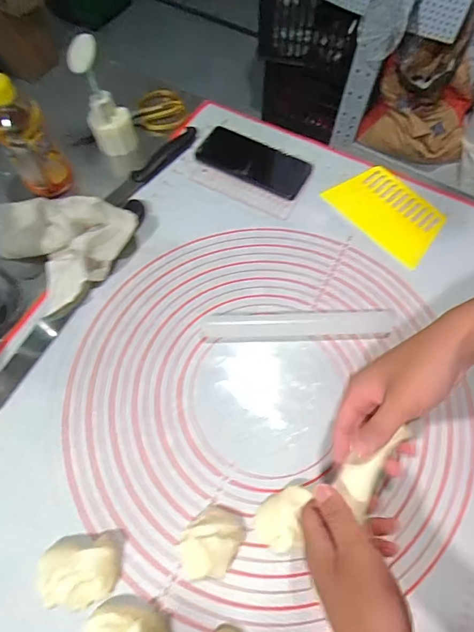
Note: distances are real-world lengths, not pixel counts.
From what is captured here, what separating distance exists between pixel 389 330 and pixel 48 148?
48.1 cm

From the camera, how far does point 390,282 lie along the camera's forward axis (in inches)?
20.29

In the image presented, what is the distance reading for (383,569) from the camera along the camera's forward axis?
0.27 meters

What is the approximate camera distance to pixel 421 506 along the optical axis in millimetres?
417

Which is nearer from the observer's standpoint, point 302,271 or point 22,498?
point 22,498

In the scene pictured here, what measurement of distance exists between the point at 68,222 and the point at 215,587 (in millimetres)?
432

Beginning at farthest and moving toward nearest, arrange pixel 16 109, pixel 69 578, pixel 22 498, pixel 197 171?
pixel 197 171, pixel 16 109, pixel 22 498, pixel 69 578

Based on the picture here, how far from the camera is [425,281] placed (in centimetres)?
51.4

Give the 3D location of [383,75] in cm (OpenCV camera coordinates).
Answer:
(44.8, -73.3, 123.7)

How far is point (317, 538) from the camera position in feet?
1.04

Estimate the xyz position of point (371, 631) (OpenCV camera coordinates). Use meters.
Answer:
(0.083, 0.195, 0.251)

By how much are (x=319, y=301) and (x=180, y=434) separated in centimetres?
23.0

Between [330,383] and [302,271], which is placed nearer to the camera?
[330,383]

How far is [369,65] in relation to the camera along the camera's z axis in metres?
1.19

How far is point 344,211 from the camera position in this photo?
55.8 centimetres

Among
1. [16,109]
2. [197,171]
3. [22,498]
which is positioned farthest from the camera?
[197,171]

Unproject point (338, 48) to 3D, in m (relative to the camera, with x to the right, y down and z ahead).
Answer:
(0.344, -0.902, 1.369)

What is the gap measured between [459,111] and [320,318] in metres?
1.40

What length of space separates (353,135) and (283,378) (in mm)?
1273

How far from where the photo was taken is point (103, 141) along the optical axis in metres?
0.58

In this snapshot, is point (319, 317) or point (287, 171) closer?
point (319, 317)

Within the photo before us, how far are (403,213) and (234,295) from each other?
0.27 meters

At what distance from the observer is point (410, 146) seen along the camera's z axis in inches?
52.76
